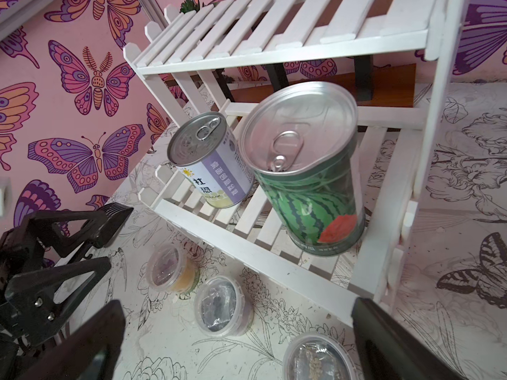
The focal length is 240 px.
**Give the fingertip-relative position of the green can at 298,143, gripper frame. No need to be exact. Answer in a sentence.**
You'd move 3 cm right, 4 cm up and 8 cm forward.

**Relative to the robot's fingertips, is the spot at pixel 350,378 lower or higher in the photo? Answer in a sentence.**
In the photo, the spot at pixel 350,378 appears lower than the robot's fingertips.

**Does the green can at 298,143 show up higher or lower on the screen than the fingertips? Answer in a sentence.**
In the camera image, the green can at 298,143 appears higher than the fingertips.

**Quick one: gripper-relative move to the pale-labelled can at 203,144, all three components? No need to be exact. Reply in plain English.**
4 cm left, 1 cm up and 18 cm forward, relative to the hand.

